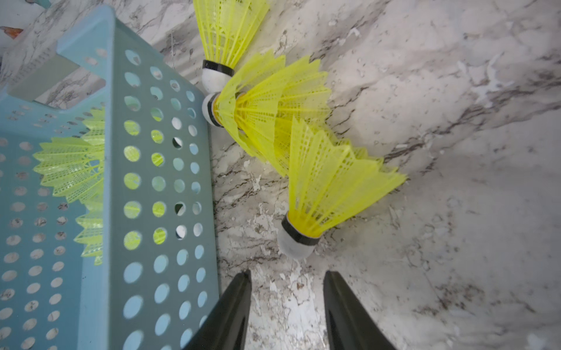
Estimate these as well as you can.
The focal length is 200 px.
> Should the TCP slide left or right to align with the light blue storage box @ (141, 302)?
left
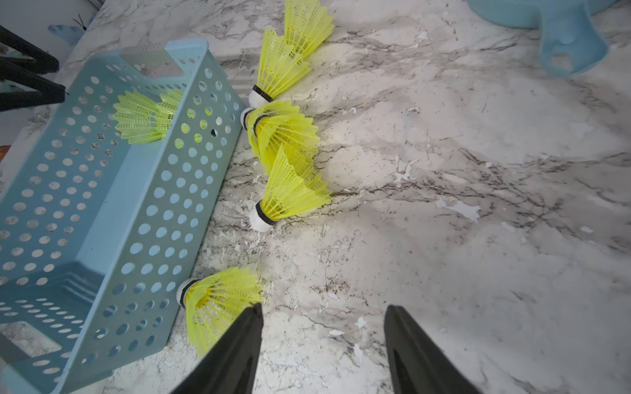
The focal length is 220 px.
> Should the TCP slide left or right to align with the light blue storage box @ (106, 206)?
left
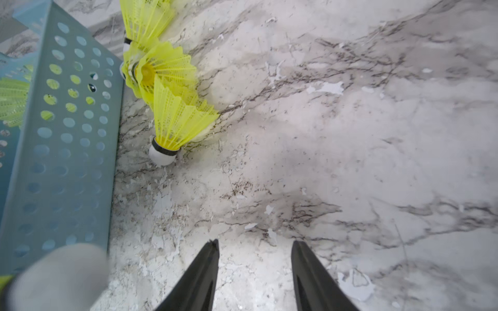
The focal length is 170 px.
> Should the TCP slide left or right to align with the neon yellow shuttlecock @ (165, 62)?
left
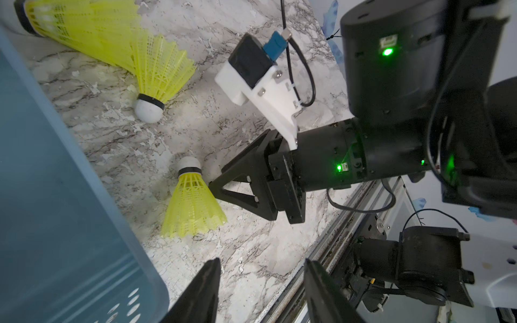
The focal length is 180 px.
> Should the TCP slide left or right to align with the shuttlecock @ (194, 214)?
left
